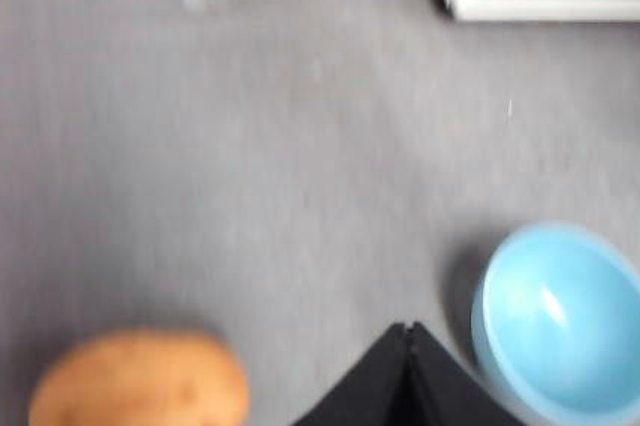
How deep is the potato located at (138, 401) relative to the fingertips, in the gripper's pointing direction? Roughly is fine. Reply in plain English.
In the gripper's forward direction, the gap from the tips to the potato located at (138, 401) measures 14 centimeters.
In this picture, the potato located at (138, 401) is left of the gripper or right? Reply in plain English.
Relative to my fingers, the potato located at (138, 401) is on my left.
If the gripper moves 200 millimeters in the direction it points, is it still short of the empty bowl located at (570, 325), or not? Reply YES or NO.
YES
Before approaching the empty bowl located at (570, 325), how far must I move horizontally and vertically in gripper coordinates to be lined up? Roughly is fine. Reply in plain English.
In the gripper's own frame, pointing the fingers straight at the empty bowl located at (570, 325) calls for a shift of 11 centimeters to the right and 16 centimeters down.
